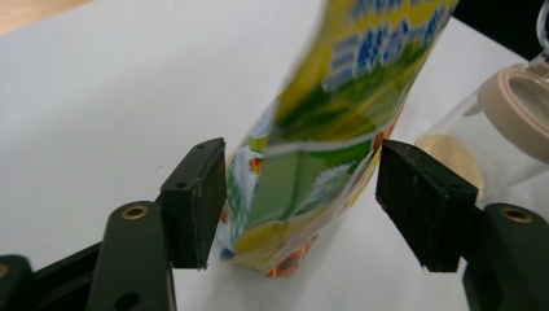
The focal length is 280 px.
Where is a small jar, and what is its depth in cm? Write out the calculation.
Location: (487, 140)
Edges: (472, 94), (539, 173)
Span in the image = √((539 - 472)² + (173 - 94)²) = 104 px
Real span ≈ 7.3 cm
Distance from the camera = focal length · real span / span in the image = 280 · 7.3 / 104 = 19.7 cm
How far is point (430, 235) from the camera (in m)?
0.074
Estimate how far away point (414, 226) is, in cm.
8.1
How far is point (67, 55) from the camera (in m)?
0.217
